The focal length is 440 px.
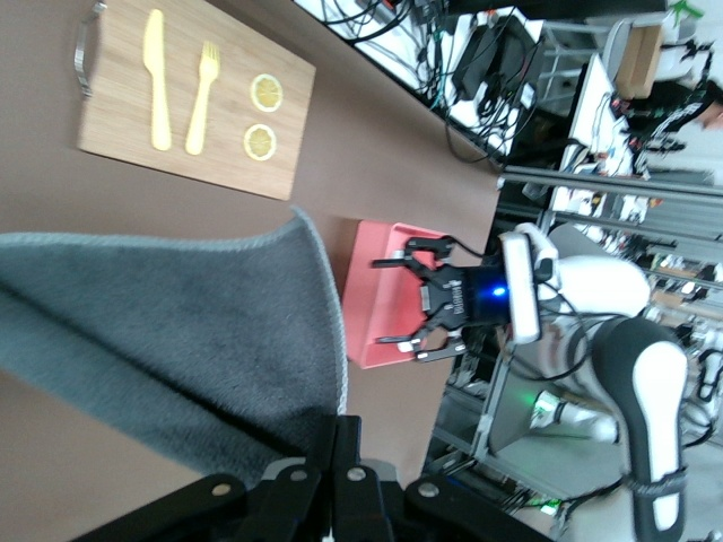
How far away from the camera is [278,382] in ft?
0.571

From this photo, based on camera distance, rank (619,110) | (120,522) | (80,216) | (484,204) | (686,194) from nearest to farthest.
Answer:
(120,522) → (80,216) → (686,194) → (484,204) → (619,110)

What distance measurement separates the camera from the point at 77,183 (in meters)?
0.555

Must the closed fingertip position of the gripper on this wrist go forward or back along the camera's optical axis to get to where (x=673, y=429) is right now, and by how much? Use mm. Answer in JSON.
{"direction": "forward", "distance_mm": 356}

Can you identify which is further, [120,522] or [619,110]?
[619,110]

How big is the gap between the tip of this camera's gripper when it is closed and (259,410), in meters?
0.034

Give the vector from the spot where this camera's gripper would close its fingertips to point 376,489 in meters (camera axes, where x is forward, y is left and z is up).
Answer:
(-0.052, -0.013, 0.007)

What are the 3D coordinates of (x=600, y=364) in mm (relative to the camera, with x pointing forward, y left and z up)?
(532, -288, -108)

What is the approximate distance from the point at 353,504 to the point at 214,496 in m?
0.034

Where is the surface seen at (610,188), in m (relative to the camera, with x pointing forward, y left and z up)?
(1.324, -0.748, 0.268)

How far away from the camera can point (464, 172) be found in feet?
4.206

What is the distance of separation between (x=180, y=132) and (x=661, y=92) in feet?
8.904

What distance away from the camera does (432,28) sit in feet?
3.293

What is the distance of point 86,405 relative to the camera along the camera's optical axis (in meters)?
0.165

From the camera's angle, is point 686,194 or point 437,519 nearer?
point 437,519

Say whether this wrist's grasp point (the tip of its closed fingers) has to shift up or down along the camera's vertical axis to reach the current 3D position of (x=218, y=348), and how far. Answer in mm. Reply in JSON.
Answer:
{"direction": "up", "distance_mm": 33}

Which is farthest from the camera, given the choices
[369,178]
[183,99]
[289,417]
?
[369,178]

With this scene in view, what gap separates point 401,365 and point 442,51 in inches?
33.14

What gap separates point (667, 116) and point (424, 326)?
2644mm

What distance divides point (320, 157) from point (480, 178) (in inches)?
27.10

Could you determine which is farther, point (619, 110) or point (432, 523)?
point (619, 110)

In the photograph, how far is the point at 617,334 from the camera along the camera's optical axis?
530mm

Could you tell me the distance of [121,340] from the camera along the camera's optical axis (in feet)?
0.582

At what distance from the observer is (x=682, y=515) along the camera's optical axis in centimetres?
53.5

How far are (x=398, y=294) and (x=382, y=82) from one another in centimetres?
48.8

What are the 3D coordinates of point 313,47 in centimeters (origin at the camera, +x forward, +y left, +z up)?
(77.6, 9.2, 40.7)

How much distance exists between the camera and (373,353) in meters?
1.027
